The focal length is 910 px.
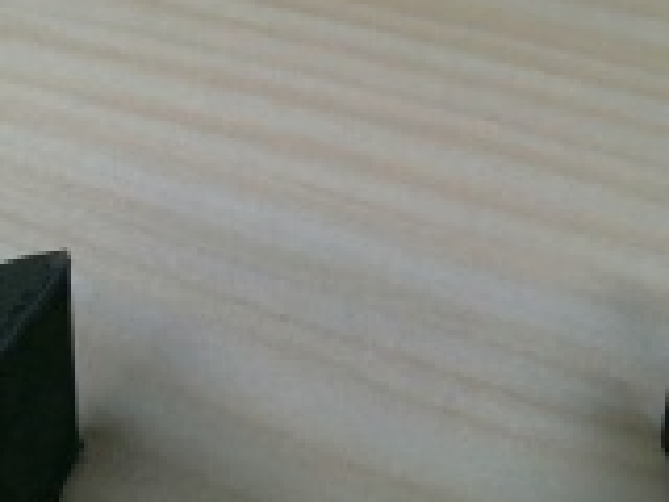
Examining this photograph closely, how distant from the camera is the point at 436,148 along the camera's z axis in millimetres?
126

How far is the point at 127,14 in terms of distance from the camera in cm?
13.7

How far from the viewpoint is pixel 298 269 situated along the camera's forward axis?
0.12 m

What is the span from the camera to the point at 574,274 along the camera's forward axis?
117 mm

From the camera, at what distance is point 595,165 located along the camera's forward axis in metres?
0.13

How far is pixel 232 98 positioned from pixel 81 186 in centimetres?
2.5

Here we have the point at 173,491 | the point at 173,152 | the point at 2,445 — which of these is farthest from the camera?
the point at 173,152

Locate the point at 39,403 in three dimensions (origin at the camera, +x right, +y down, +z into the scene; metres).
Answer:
(-0.026, 0.013, 0.078)

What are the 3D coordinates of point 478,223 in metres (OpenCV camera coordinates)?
(0.019, -0.004, 0.120)

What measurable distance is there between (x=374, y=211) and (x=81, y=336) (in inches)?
1.61

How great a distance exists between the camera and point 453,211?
0.12 m

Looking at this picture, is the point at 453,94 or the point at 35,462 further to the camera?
the point at 453,94

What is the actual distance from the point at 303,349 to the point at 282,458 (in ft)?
0.04

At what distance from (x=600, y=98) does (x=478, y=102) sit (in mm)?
17

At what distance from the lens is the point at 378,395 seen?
10.8 centimetres

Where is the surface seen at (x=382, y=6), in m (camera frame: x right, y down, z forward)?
(0.007, -0.037, 0.140)

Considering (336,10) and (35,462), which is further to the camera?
(336,10)

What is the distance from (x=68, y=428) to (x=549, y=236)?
65 millimetres

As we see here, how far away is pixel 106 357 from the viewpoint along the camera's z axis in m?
0.11

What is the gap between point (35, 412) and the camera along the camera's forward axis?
7.7 centimetres

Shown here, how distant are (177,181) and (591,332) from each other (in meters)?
0.06

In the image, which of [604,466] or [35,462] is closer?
[35,462]

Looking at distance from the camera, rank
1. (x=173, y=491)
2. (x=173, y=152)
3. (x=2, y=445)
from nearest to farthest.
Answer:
(x=2, y=445), (x=173, y=491), (x=173, y=152)
